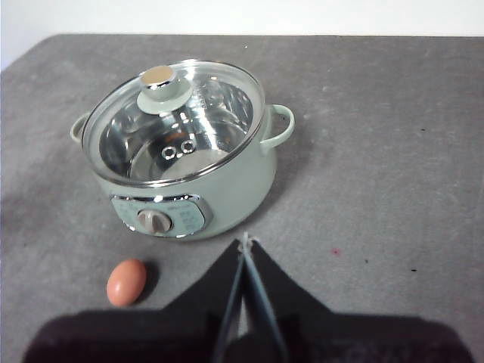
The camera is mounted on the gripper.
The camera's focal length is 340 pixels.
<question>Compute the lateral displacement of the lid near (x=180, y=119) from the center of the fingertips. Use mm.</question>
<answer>Left 99 millimetres</answer>
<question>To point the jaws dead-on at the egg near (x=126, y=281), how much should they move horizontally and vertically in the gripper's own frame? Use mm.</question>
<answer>Left 144 millimetres, down 187 millimetres</answer>
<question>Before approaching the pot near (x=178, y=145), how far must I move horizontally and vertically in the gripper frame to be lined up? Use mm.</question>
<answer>Left 107 millimetres, down 70 millimetres</answer>
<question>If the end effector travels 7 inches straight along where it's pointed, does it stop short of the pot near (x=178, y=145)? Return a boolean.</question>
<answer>True</answer>
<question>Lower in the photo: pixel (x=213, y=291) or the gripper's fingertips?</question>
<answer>Pixel (x=213, y=291)</answer>
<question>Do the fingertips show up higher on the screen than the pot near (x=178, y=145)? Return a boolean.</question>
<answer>False</answer>
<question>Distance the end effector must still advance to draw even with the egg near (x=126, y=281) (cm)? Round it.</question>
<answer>22 centimetres</answer>
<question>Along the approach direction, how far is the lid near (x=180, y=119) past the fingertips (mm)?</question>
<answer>387 millimetres</answer>
